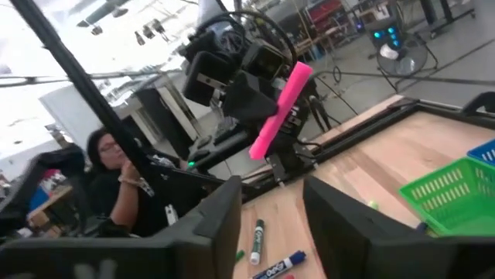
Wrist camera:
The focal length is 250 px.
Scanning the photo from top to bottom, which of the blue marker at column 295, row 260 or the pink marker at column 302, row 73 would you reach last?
the blue marker
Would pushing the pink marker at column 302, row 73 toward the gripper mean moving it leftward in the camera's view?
yes
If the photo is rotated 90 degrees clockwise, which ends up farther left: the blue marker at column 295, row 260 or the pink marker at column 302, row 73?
the blue marker
